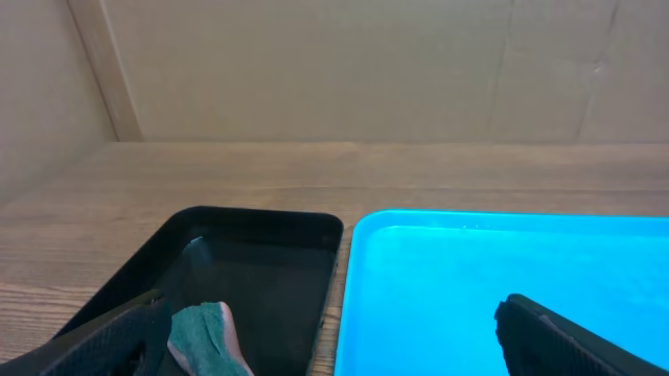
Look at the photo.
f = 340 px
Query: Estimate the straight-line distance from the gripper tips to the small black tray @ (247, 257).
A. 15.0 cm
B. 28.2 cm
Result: B
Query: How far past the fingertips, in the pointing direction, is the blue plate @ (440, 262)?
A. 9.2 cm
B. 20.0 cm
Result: B
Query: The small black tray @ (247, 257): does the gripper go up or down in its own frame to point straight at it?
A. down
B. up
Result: A
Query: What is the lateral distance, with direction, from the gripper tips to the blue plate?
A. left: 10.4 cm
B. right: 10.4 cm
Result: B
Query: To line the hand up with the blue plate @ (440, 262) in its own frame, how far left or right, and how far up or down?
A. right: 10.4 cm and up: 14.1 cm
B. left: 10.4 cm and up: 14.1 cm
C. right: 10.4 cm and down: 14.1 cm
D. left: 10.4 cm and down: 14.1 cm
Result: C
